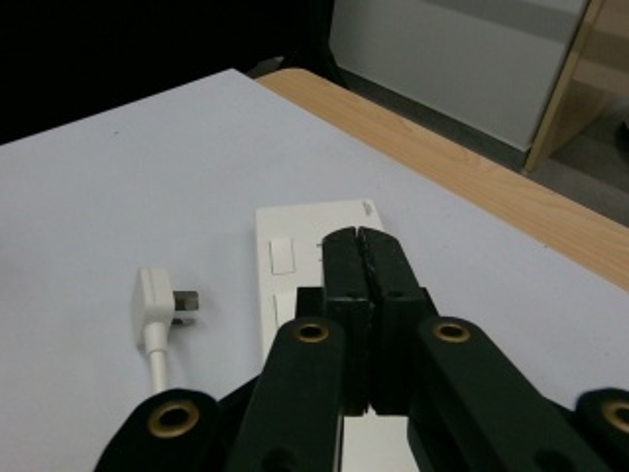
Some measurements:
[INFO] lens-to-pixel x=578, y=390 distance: 0.230 meters
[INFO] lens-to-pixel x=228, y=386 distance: 0.232 meters
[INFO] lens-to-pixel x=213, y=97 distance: 0.475 meters
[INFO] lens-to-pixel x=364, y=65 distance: 1.681 meters
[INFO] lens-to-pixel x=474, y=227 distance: 0.323 meters
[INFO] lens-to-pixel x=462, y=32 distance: 1.344 meters
